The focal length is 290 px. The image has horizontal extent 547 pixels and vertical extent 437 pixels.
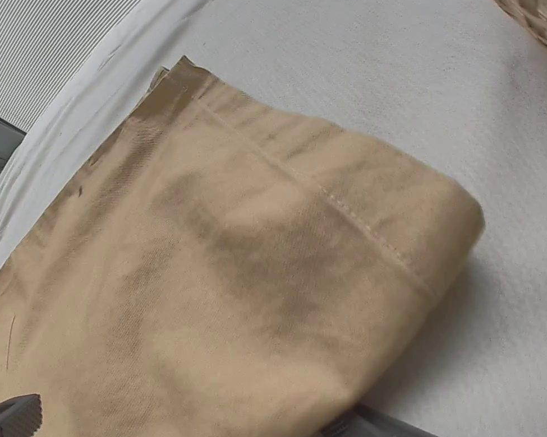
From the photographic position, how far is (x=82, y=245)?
0.157 metres

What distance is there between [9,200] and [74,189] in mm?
498

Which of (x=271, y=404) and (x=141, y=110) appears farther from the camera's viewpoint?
(x=141, y=110)

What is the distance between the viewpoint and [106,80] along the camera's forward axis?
37.6 centimetres

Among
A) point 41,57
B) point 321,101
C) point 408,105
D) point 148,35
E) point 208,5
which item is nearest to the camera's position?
point 408,105

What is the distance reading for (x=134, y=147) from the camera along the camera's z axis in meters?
0.183

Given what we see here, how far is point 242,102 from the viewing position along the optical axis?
0.154m

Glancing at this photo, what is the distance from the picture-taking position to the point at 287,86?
15.1cm

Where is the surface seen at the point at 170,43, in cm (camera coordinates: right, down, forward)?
(-9.7, -19.2, 27.9)

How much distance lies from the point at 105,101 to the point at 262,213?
343mm

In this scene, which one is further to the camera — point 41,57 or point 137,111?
point 41,57

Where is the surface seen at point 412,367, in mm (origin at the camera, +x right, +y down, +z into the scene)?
(40, 38, 73)

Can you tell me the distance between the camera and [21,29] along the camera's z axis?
67.2 cm

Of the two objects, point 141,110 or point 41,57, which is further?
point 41,57

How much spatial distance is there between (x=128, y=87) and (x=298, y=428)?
345mm

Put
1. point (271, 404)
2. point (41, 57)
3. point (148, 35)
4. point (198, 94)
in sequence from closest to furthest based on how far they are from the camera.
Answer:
point (271, 404) < point (198, 94) < point (148, 35) < point (41, 57)

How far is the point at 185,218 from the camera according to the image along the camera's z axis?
10.8 cm

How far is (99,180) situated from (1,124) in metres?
1.178

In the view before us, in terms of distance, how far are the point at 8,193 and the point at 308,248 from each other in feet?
2.667

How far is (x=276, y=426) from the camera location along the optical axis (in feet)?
0.201

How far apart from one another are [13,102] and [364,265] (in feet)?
4.495

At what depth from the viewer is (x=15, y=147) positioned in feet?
2.897

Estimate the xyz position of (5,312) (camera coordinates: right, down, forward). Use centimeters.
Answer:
(-23.9, 8.4, 18.0)
